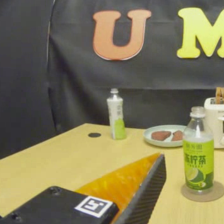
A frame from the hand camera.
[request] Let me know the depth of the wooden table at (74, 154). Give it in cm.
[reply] 65.9 cm.
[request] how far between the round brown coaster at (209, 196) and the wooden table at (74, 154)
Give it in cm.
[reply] 43.9 cm.
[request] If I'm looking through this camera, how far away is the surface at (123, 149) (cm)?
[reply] 68.8 cm.
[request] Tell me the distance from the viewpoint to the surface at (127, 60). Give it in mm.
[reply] 957 mm.
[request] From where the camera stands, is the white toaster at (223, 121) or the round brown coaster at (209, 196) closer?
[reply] The round brown coaster.
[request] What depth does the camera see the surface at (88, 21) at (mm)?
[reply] 1000 mm.
